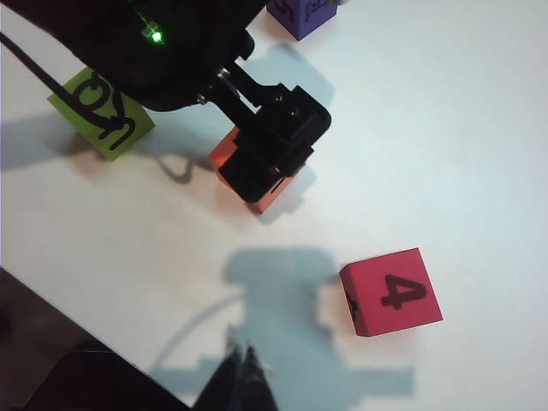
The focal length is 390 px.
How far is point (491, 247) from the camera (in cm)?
32.0
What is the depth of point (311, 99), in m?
0.187
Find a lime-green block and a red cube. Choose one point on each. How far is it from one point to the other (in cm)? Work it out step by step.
Lime-green block: pixel (90, 89), depth: about 31.4 cm
Red cube: pixel (390, 297), depth: about 26.2 cm
Gap across the image: about 27.4 cm
Depth gap = 31.4 - 26.2 = 5.2 cm
Straight-line distance = sqrt(gap across the image^2 + depth gap^2) = sqrt(27.4^2 + 5.2^2) = 27.9 cm
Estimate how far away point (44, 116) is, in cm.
36.6
